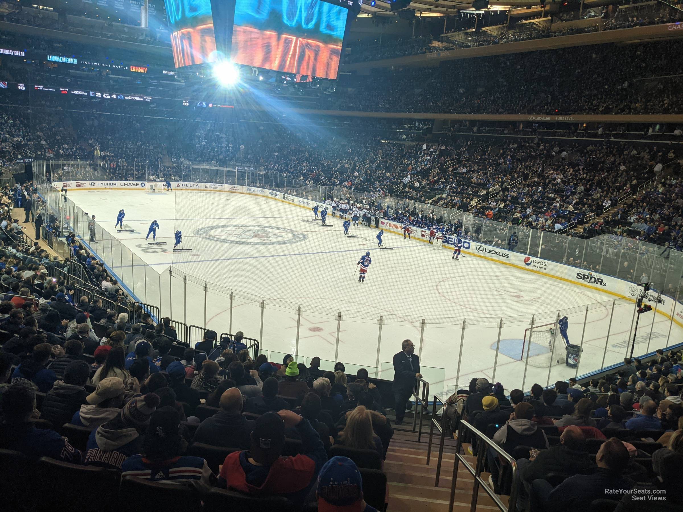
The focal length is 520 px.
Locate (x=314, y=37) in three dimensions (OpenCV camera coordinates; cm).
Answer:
(-123, -1002, 2364)

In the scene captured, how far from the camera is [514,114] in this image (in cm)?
3556

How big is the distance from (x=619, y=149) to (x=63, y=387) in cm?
3357

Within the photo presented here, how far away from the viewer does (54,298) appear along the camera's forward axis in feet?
31.2

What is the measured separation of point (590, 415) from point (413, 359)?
3121 millimetres

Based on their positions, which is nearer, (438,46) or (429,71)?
(438,46)

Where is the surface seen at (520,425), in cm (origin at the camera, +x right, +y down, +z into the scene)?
(163, 154, 469)

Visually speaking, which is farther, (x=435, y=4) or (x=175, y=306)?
(x=435, y=4)

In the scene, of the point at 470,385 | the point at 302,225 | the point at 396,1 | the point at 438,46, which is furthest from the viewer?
the point at 438,46

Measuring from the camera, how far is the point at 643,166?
93.6 feet

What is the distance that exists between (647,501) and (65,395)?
13.6 ft

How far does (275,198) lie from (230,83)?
613 inches

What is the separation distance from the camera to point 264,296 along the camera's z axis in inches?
670

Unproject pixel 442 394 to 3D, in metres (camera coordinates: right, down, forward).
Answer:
(1.89, 2.58, 9.64)

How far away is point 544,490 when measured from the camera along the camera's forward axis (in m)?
3.28

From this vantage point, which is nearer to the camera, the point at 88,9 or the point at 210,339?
the point at 210,339

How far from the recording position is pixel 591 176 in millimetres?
29734

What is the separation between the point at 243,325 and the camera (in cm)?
1341

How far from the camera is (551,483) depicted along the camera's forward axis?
11.3ft

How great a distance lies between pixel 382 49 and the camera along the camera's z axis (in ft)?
156

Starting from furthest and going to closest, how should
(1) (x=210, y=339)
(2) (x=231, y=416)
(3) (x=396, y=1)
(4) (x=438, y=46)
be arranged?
(4) (x=438, y=46) → (3) (x=396, y=1) → (1) (x=210, y=339) → (2) (x=231, y=416)

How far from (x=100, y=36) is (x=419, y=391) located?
52718 mm

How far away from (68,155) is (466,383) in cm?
4620
